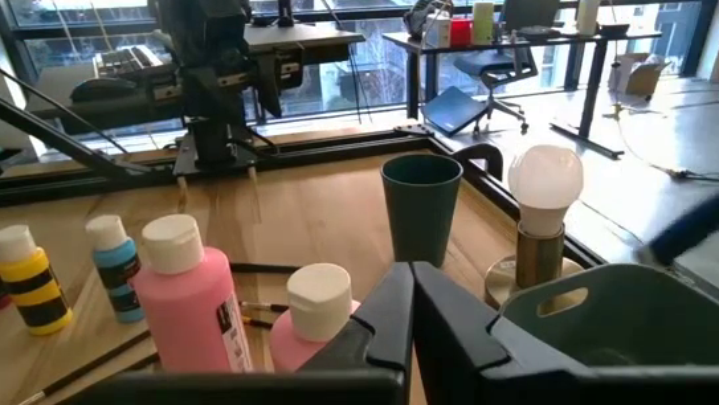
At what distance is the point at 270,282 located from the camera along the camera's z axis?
1.463ft

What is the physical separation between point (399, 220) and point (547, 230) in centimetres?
14.0

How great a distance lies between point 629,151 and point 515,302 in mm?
3134

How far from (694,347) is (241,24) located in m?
0.503

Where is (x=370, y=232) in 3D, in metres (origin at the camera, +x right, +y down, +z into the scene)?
(0.014, 0.037, 0.528)

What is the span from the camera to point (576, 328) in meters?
0.317

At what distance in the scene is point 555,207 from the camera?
0.329 meters

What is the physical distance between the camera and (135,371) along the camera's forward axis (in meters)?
0.349

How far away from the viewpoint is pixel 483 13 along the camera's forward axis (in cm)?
220.8

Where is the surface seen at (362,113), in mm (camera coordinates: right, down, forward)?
(27, -787, 3784)

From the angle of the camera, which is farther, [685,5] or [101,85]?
[685,5]

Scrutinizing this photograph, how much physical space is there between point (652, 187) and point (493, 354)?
2.852m

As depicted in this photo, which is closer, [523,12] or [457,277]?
[457,277]

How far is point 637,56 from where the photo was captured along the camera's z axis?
3.623m

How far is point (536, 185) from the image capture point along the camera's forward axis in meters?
0.330

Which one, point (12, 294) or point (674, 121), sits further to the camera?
point (674, 121)

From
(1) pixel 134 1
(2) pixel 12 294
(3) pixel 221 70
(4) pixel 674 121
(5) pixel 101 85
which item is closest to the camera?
(2) pixel 12 294

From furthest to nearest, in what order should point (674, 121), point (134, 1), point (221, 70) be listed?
point (674, 121), point (134, 1), point (221, 70)

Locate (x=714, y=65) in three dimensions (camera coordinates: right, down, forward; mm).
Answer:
(3688, -1426, 4269)

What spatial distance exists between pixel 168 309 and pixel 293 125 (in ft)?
11.332

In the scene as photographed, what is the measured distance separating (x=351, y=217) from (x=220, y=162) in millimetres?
261

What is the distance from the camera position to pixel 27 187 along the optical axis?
2.146 feet

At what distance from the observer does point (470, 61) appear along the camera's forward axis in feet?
11.091
